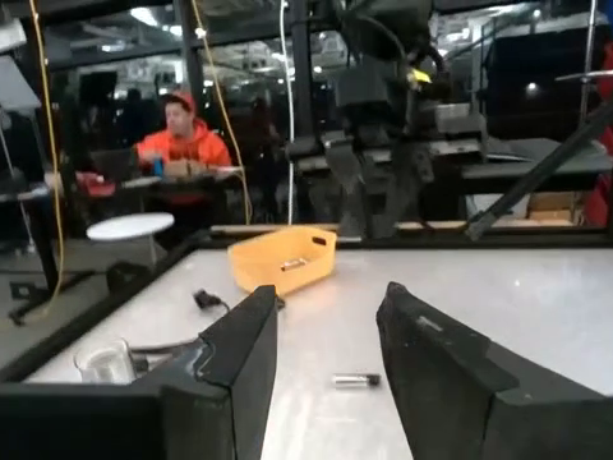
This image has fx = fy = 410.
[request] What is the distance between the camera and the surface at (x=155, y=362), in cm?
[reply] Roughly 42.4 cm from the viewpoint.
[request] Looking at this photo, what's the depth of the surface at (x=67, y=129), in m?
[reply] The depth is 3.430 m.
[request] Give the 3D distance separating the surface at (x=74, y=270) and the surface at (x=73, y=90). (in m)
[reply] Roughly 1.536 m.
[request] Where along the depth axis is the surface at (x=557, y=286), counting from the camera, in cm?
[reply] It's roughly 54.5 cm from the lens.
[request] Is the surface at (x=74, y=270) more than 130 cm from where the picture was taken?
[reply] yes
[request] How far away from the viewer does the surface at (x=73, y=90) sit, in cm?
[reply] 339.4 cm, roughly.
